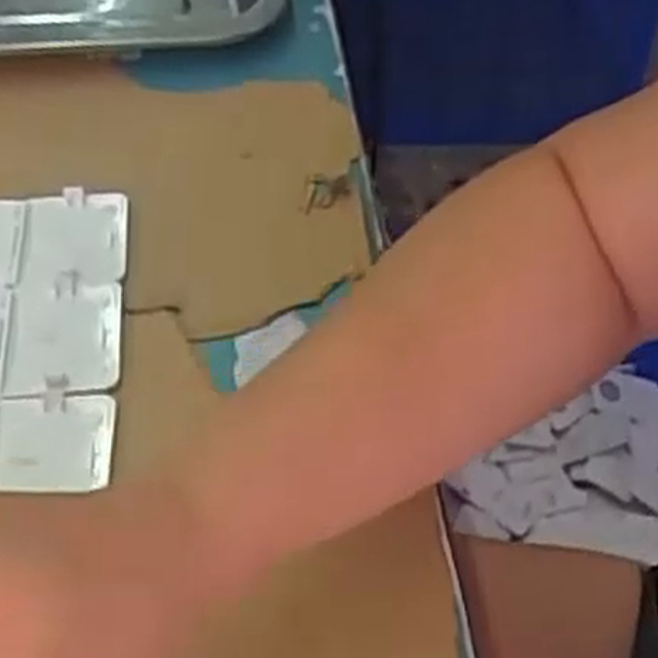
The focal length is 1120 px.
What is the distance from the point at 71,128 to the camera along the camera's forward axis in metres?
0.521

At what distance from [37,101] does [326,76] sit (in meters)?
0.141

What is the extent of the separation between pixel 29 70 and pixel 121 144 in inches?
2.91

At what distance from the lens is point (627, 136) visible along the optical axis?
37.9 centimetres

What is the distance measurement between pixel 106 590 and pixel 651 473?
3.076ft

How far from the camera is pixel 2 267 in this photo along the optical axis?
0.462 metres

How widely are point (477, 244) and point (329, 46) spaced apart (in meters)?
0.239

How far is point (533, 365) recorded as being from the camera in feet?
1.212

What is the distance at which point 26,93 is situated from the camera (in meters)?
0.541

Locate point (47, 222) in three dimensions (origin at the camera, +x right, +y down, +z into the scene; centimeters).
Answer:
(-11.9, -4.6, 48.4)

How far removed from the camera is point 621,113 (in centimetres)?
38.4

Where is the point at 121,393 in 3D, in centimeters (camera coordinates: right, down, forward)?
(-7.6, 2.3, 42.4)

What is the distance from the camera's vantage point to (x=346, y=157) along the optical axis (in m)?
0.520

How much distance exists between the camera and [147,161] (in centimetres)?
50.5

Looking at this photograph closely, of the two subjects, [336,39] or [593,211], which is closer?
[593,211]

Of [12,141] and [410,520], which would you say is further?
[12,141]

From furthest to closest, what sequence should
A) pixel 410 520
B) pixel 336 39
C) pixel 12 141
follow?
pixel 336 39
pixel 12 141
pixel 410 520

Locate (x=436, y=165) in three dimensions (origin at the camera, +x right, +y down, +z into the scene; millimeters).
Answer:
(172, -262, 1773)

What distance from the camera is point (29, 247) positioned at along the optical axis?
47.1 cm

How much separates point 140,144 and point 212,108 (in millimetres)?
44

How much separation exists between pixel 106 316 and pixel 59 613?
0.220 m

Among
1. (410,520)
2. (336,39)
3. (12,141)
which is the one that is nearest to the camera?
(410,520)
